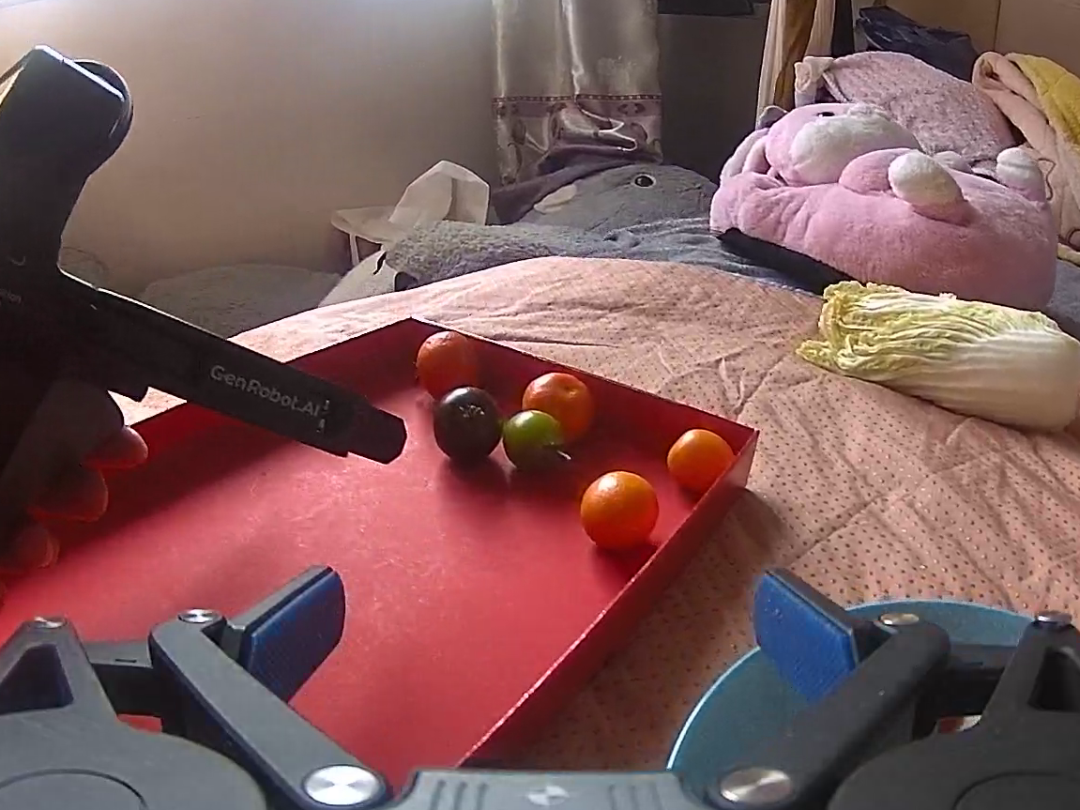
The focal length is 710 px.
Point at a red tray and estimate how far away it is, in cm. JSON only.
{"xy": [485, 605], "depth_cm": 26.6}
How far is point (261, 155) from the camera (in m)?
1.248
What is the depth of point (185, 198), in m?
1.158
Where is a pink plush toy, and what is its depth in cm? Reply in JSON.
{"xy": [840, 186], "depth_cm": 60.5}
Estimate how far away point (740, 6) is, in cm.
149.9
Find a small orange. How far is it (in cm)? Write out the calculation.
Pixel: (621, 508)
Opposite edges: (580, 510), (658, 510)
Span in the image = 658 - 580 = 78 px
Actual span: about 3.3 cm
Distance from the camera = focal length * actual span / span in the image = 710 * 3.3 / 78 = 30.0 cm
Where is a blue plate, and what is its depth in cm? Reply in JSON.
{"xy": [746, 703], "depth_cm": 20.7}
